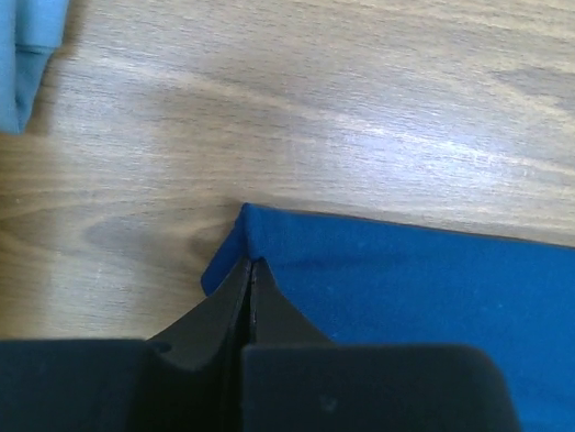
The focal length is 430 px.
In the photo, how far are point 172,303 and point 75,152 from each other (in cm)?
6.3

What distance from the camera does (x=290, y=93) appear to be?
5.86 inches

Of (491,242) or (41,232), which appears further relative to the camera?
(491,242)

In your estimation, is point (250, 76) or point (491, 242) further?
point (491, 242)

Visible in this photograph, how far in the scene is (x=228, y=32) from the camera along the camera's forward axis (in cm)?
14.1

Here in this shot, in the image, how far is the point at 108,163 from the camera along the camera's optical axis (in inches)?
5.59

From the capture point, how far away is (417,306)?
0.17m

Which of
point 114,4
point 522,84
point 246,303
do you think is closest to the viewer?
point 246,303

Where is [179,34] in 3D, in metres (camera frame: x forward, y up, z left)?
(0.138, 0.059, 0.035)

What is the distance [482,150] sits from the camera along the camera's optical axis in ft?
0.55

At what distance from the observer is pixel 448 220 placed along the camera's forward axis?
170mm

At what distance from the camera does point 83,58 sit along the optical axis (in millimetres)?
134

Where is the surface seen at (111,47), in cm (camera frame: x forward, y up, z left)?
(13.5, 5.4, 5.7)

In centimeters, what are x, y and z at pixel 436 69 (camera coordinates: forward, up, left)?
(15.7, 5.3, -5.4)

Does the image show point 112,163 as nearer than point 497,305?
Yes

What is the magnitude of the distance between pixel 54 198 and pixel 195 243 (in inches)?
1.96

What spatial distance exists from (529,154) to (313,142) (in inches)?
3.44

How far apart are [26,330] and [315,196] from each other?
0.373 ft

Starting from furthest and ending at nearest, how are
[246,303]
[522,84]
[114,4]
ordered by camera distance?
[522,84]
[114,4]
[246,303]

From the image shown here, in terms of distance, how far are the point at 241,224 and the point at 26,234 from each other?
0.07 m

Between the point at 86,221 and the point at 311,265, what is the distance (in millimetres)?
81

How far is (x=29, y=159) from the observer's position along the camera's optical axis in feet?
0.45

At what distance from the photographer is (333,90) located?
0.15 meters
